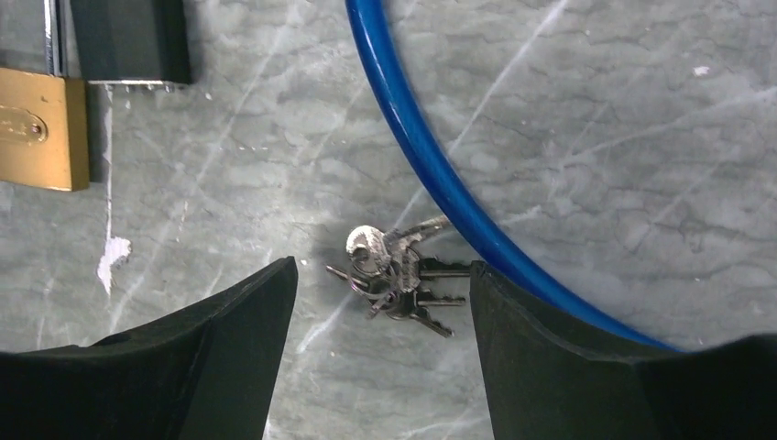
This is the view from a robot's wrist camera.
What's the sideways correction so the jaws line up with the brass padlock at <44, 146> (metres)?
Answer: 0.133 m left
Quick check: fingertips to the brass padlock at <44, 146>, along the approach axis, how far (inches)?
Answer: 1.6 in
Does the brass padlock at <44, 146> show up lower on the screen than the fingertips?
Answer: no
